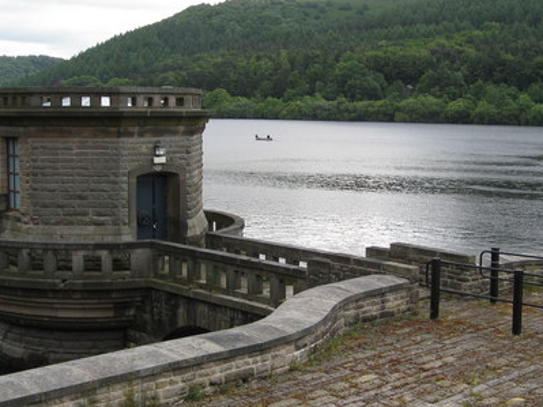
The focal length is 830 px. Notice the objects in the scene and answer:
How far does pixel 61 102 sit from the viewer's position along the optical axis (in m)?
15.7

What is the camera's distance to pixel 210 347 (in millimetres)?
8301

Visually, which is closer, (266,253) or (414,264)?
(414,264)

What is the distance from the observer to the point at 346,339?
10143 mm

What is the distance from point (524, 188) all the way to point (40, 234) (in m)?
51.0

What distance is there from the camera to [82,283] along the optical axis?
1578cm

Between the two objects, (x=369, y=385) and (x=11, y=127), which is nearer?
(x=369, y=385)

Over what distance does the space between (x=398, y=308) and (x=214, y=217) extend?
379 inches

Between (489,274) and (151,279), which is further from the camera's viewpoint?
(151,279)

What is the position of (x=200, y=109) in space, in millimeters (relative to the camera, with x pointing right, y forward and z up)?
(-1446, 17143, 1925)

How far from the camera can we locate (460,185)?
63.5m

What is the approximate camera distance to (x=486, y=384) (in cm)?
861

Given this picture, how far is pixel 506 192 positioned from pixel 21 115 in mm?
48575

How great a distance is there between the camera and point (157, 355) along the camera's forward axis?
8.01 meters

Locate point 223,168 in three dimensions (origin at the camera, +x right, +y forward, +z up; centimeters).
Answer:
(-434, 7642, 323)

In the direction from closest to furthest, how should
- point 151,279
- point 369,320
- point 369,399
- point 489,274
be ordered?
1. point 369,399
2. point 369,320
3. point 489,274
4. point 151,279

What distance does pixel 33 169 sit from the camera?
16.0m

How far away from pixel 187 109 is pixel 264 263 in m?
4.01

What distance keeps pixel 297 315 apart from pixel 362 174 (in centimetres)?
6280

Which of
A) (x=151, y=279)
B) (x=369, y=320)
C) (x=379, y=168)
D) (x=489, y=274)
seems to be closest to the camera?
(x=369, y=320)

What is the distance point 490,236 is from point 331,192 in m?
18.7

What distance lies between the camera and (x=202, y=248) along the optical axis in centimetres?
1645

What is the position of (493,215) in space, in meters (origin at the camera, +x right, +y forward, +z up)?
(13.07, 48.51, -0.73)
